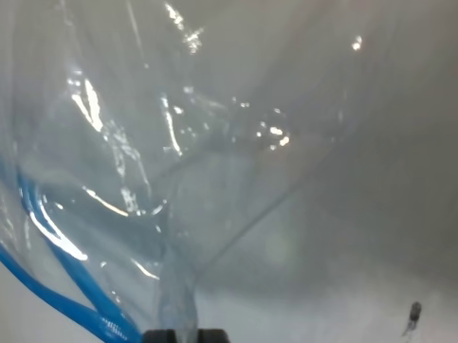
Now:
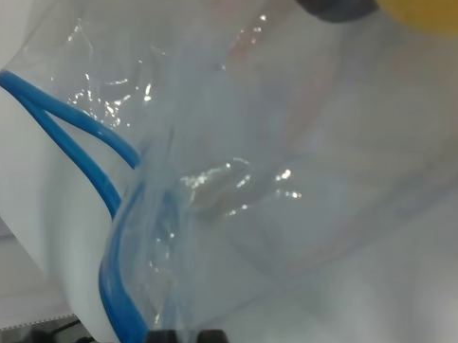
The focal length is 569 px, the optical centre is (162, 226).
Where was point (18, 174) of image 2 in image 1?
out of view
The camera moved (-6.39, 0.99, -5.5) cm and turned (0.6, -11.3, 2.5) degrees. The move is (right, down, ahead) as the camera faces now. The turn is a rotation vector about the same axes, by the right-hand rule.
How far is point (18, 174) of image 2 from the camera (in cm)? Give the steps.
In image 1: out of view, so can't triangulate
Estimated depth ≈ 78.8 cm
